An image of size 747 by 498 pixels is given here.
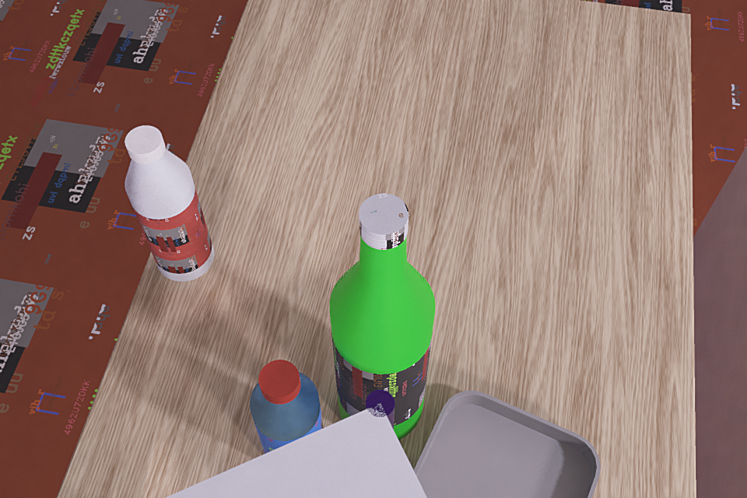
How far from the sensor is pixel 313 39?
1.012 m

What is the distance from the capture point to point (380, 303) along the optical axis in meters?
0.567

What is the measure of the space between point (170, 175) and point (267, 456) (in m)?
0.525

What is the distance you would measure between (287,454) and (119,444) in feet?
1.863

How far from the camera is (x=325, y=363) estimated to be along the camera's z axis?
31.11 inches

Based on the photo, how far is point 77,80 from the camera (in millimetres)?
1828

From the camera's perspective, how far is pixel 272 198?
89.0 cm

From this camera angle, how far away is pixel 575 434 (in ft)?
2.384

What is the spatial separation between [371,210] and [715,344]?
34.31 inches

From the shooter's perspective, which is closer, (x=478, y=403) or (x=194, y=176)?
(x=478, y=403)

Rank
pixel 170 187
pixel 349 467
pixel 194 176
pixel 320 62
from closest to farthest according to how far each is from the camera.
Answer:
pixel 349 467 < pixel 170 187 < pixel 194 176 < pixel 320 62

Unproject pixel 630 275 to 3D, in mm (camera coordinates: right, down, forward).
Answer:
(253, 26, 840)

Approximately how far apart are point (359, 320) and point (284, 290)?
26.2 cm

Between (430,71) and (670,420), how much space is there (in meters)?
0.465

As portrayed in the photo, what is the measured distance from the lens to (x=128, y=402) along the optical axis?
30.32 inches

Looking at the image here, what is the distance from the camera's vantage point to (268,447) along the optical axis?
0.688 metres

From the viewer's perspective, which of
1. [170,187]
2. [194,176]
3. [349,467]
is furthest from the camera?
[194,176]

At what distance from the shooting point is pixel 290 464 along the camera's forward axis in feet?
0.752

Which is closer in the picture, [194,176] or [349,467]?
[349,467]

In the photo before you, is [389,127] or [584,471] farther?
[389,127]

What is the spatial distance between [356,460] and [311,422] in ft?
1.434

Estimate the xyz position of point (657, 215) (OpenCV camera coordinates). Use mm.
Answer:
(292, -34, 877)

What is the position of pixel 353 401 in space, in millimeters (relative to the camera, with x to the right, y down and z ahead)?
(-16, 123, 686)
